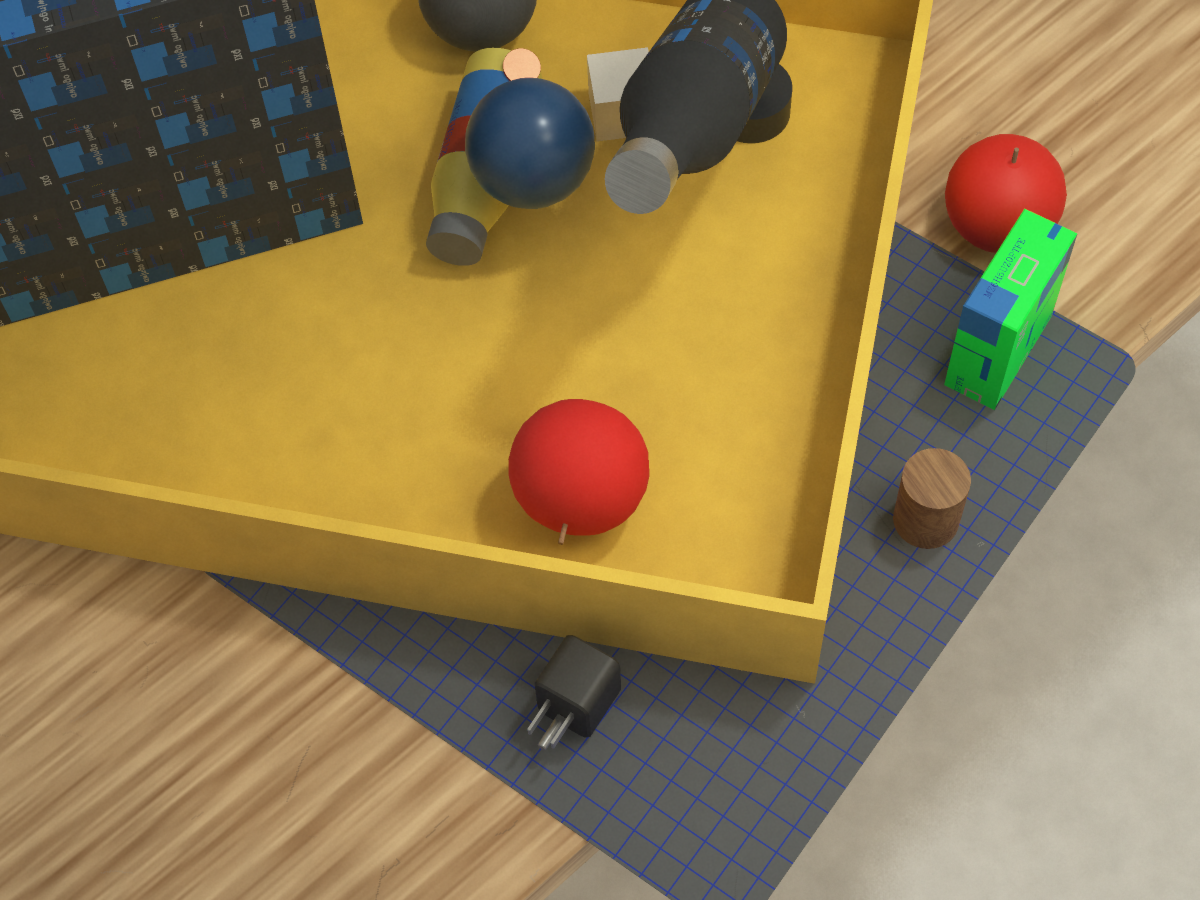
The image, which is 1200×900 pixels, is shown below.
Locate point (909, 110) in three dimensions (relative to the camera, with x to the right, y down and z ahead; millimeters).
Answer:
(158, -173, 1070)

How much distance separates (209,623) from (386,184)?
0.269m

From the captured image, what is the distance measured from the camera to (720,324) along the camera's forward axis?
1097 mm

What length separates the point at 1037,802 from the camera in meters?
1.595

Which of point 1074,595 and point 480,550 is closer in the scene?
point 480,550

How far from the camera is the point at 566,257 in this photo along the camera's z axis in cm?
111.9

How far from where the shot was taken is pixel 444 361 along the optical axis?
1090mm

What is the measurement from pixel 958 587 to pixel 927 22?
300 millimetres

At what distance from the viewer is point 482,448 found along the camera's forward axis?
1065mm

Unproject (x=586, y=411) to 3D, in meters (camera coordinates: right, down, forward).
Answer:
(-0.006, -0.018, 0.999)

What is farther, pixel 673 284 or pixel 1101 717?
pixel 1101 717

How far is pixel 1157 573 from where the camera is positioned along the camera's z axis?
1683mm

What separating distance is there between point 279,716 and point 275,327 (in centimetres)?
21.7

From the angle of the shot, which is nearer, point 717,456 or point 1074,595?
point 717,456

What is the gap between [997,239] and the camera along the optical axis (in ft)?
3.555

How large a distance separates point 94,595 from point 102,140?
223 millimetres

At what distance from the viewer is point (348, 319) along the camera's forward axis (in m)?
1.104
